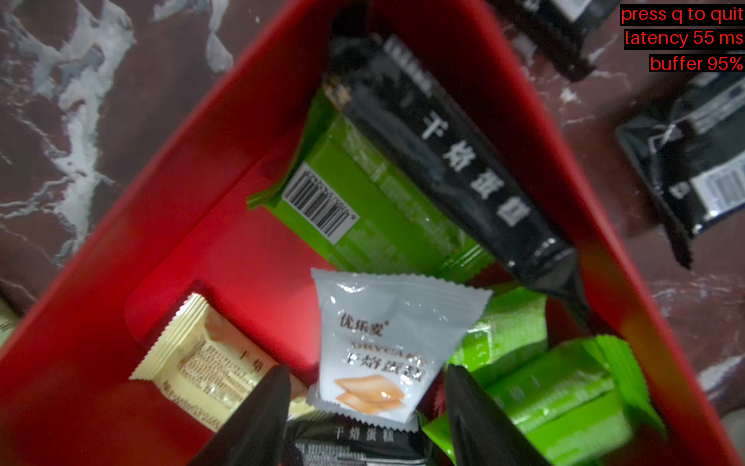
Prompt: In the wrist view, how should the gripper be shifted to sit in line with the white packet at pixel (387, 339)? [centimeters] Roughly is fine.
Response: right 1 cm, then up 1 cm

